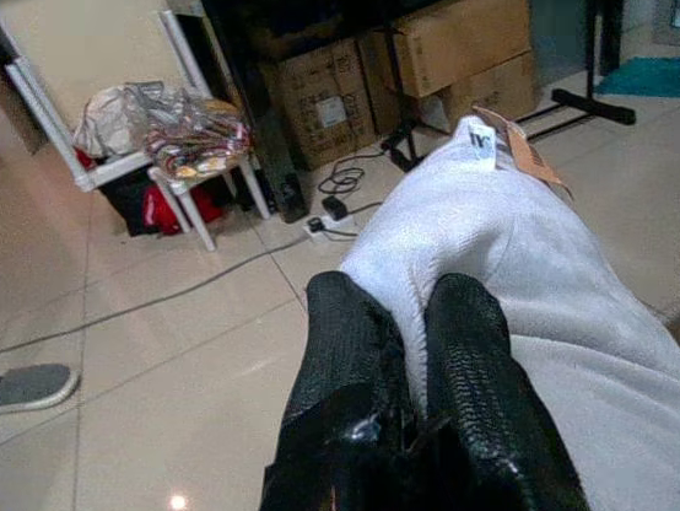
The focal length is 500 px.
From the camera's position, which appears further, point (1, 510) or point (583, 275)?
point (1, 510)

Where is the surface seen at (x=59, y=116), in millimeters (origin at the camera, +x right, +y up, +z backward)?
(-962, 480, -1745)

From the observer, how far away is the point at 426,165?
0.168m

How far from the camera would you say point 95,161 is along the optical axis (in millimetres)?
1693

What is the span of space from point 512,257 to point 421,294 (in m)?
0.037

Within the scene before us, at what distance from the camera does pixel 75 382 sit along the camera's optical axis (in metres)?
1.211

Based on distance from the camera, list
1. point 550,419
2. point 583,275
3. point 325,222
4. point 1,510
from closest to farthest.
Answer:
point 550,419
point 583,275
point 1,510
point 325,222

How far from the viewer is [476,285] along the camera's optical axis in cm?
8.9

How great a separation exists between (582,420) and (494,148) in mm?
95

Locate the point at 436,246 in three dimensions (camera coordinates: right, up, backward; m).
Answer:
(0.019, 0.002, -0.098)

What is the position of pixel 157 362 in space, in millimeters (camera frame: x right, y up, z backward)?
(-425, -251, -1191)

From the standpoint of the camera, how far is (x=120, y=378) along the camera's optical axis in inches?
46.67

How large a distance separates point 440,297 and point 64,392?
1.313 m

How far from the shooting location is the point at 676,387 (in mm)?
108

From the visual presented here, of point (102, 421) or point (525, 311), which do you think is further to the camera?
point (102, 421)

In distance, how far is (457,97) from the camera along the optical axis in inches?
61.78

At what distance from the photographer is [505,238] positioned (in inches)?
4.47

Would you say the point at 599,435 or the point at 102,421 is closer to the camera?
the point at 599,435

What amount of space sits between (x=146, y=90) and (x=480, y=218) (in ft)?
5.183

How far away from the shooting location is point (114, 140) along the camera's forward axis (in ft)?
5.425

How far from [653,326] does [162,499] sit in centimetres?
96.1

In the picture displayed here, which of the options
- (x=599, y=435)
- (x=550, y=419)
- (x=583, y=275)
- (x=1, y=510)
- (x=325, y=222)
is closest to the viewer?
(x=550, y=419)

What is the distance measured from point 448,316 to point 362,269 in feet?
0.067
